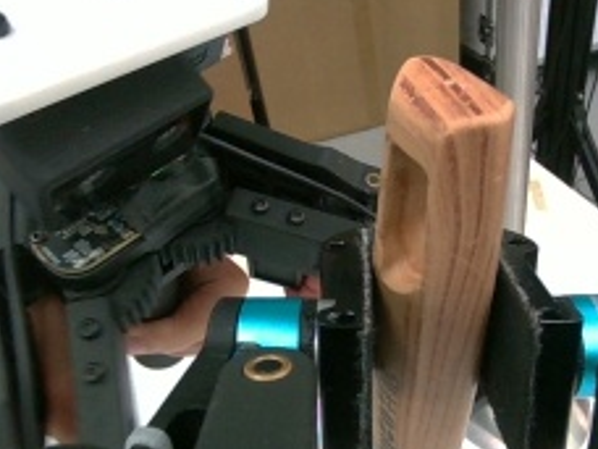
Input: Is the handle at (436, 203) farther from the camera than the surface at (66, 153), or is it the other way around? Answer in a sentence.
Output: For the handle at (436, 203) versus the surface at (66, 153), the deeper object is the surface at (66, 153).
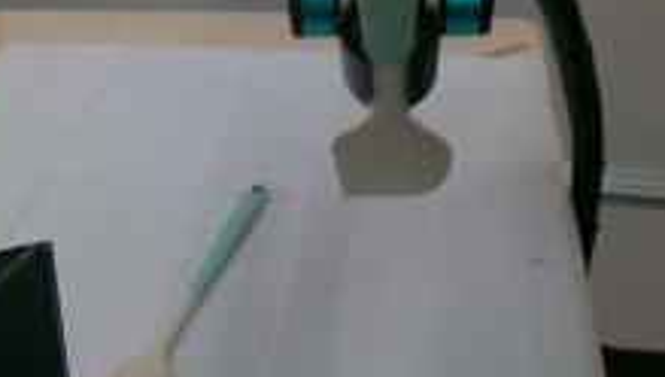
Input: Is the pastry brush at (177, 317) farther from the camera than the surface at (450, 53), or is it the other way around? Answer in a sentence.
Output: For the pastry brush at (177, 317) versus the surface at (450, 53), the deeper object is the surface at (450, 53).
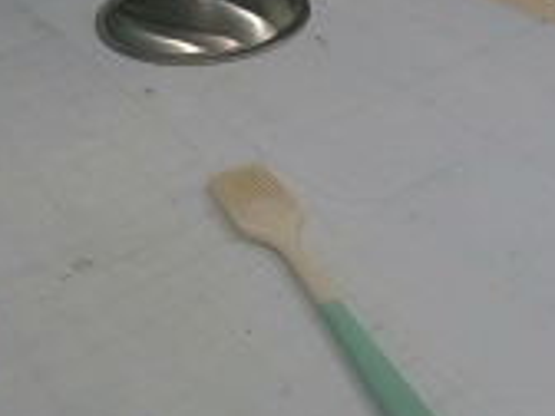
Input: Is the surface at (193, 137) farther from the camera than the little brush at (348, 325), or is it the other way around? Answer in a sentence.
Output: For the surface at (193, 137) versus the little brush at (348, 325), the deeper object is the surface at (193, 137).
